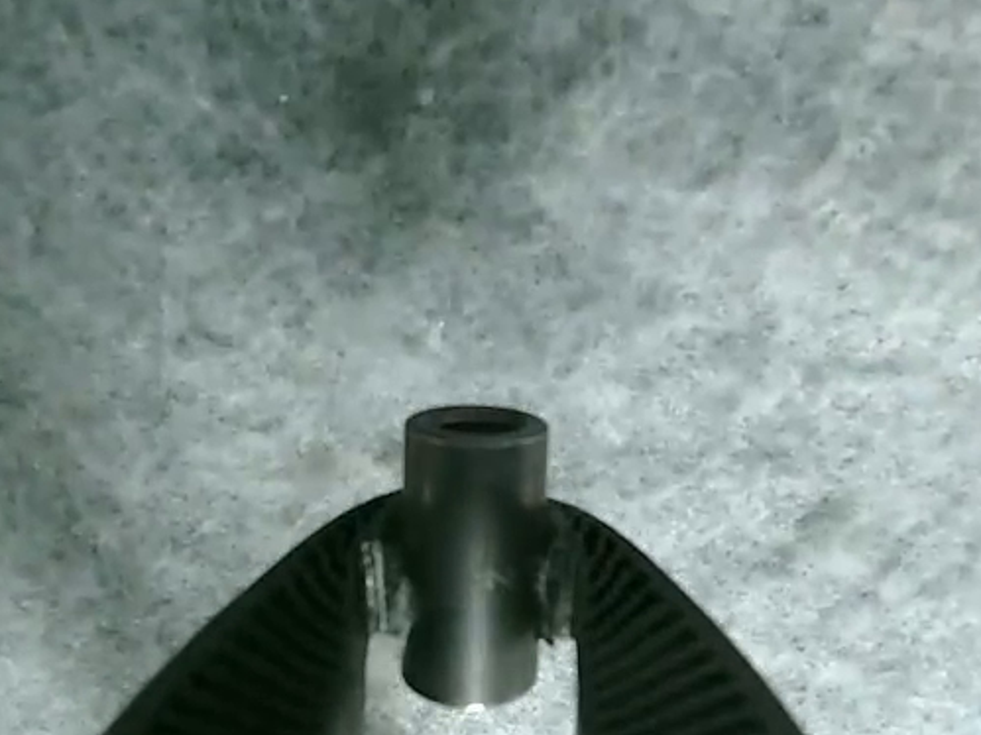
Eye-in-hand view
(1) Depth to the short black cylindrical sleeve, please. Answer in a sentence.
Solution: I'd say 10.9 cm.
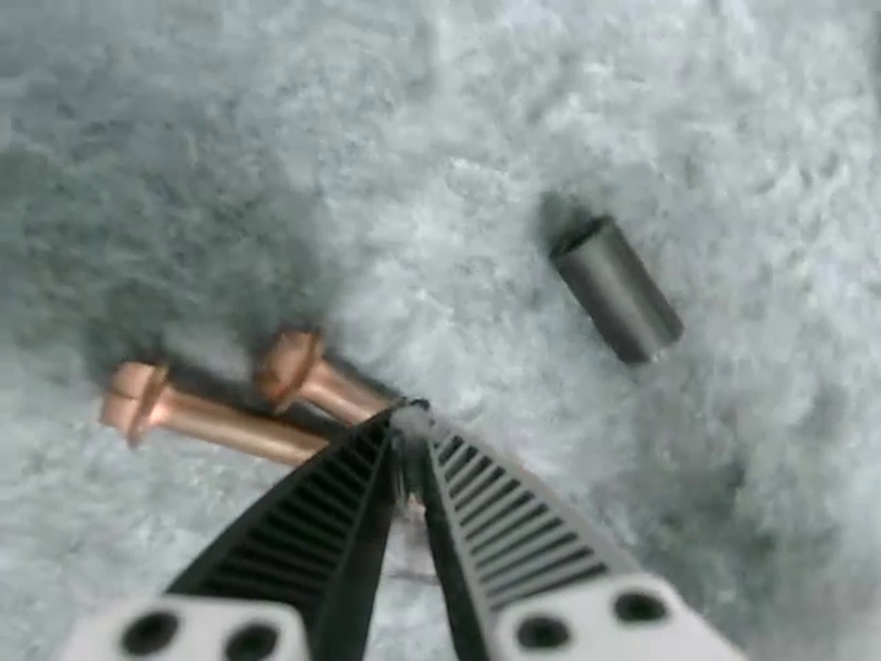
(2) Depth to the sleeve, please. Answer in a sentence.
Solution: I'd say 14.4 cm.
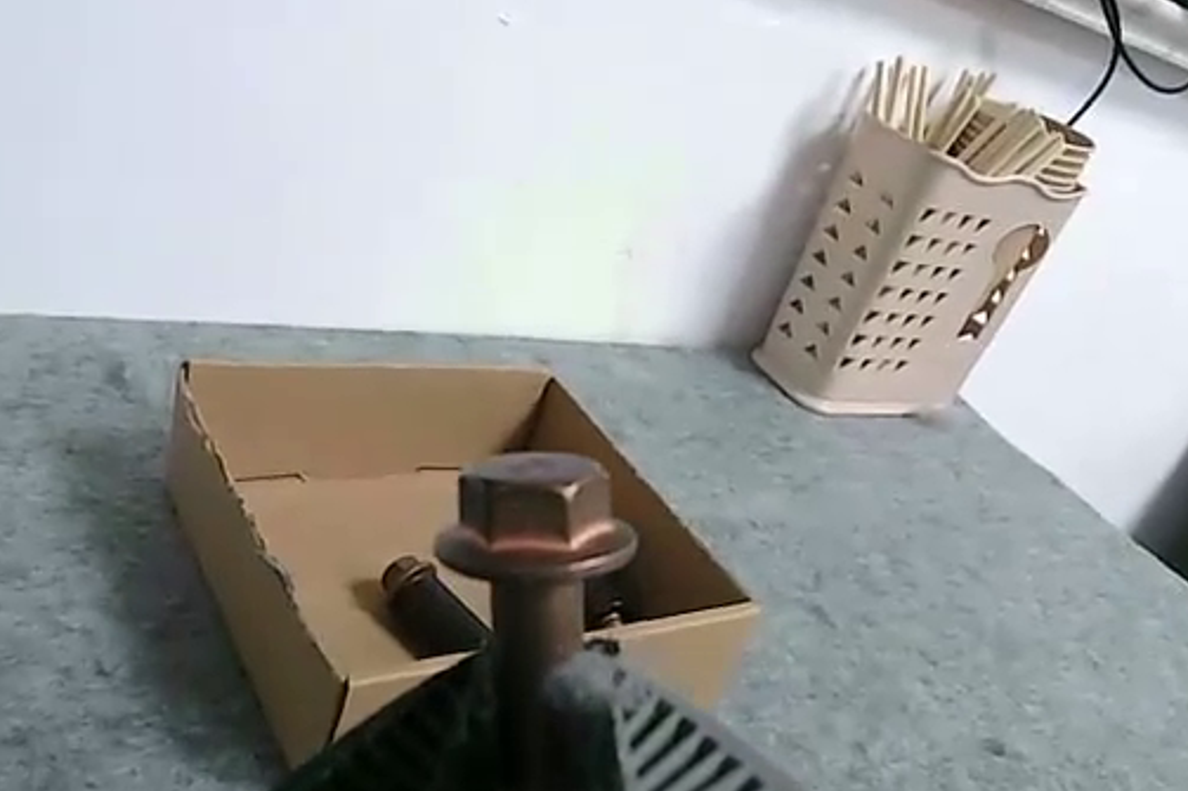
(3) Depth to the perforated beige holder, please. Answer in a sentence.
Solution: I'd say 56.0 cm.
